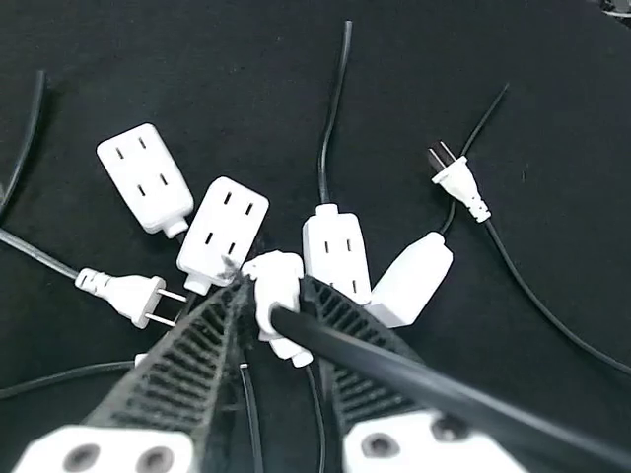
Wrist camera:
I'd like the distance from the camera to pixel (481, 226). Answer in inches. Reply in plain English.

In this image, the depth of pixel (481, 226) is roughly 10.7 in.

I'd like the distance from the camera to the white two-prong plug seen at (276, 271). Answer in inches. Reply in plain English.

In this image, the depth of the white two-prong plug seen at (276, 271) is roughly 5.2 in.

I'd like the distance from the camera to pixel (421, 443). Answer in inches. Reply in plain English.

In this image, the depth of pixel (421, 443) is roughly 2.9 in.

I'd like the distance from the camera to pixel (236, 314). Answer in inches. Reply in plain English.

In this image, the depth of pixel (236, 314) is roughly 4.5 in.

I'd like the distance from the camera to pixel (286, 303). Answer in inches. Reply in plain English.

In this image, the depth of pixel (286, 303) is roughly 4.8 in.

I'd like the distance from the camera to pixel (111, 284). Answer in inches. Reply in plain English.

In this image, the depth of pixel (111, 284) is roughly 8.5 in.

